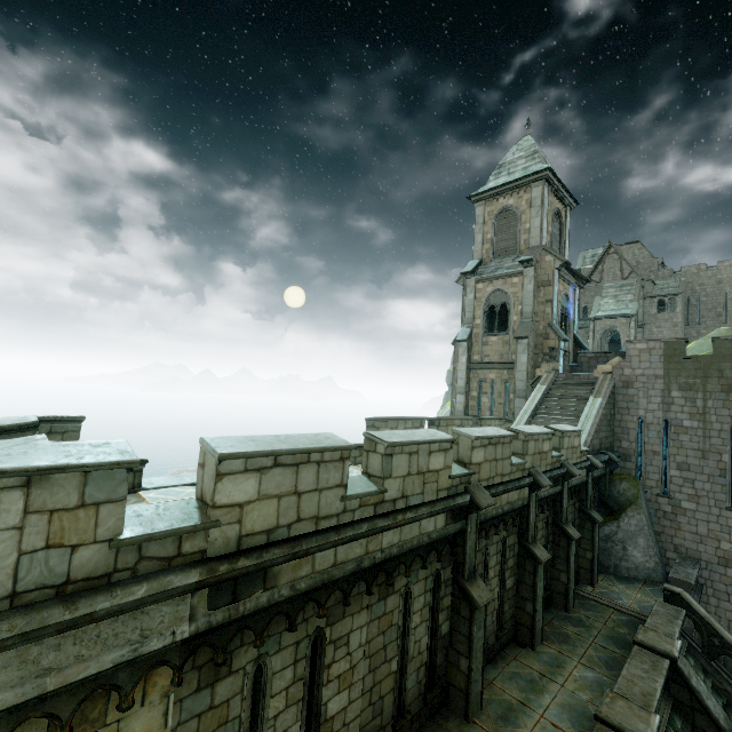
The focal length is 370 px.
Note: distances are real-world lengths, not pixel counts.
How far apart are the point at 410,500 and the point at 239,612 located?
3.43 m

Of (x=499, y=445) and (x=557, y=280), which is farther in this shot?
(x=557, y=280)

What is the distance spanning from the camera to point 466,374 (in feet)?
82.2

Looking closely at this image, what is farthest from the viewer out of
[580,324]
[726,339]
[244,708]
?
[580,324]

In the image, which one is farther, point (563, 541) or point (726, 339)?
point (726, 339)

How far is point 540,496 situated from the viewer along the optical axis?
37.1ft

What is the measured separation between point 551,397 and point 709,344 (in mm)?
27675

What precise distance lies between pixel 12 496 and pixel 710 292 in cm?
5985

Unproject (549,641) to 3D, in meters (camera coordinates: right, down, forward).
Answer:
(5.35, 8.01, 10.66)

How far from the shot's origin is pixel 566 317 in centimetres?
2483

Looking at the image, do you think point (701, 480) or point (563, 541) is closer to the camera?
point (563, 541)

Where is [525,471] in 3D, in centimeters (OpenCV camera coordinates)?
(462, 306, 1059)

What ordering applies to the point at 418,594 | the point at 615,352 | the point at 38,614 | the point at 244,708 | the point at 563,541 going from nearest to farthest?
the point at 38,614
the point at 244,708
the point at 418,594
the point at 563,541
the point at 615,352

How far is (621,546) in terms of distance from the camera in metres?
15.8

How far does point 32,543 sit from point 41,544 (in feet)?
0.22

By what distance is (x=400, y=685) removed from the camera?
7.26 m

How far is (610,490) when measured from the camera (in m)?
16.8

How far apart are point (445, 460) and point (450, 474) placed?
376mm

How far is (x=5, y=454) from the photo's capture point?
11.1 ft

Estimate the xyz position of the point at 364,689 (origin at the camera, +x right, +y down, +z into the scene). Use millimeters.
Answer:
(-30, 5683, 6438)

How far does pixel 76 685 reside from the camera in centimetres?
363

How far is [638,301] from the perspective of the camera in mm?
43844

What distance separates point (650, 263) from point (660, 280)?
719 centimetres
